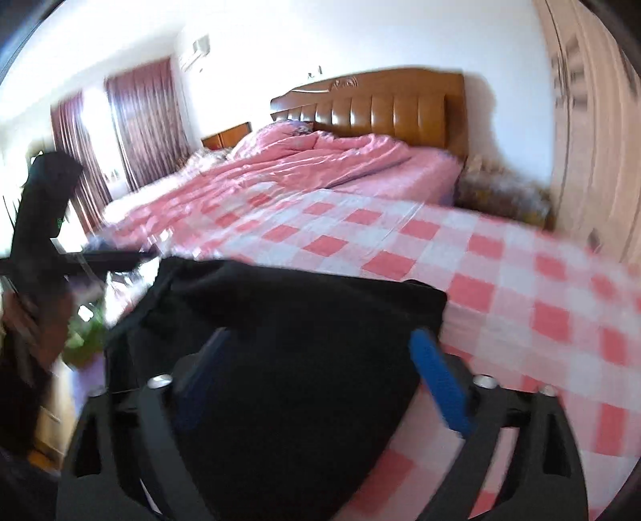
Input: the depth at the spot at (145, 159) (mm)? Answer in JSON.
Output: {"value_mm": 3020}
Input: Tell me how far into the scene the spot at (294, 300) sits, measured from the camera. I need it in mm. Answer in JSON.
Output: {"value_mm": 215}
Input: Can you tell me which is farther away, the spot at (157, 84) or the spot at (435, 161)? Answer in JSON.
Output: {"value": "spot at (157, 84)"}
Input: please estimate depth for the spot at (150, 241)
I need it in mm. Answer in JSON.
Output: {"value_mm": 559}
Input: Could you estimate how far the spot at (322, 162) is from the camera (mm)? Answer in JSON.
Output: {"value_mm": 1034}
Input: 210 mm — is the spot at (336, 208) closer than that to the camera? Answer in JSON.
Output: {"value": false}
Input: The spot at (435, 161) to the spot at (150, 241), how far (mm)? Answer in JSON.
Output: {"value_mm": 1284}
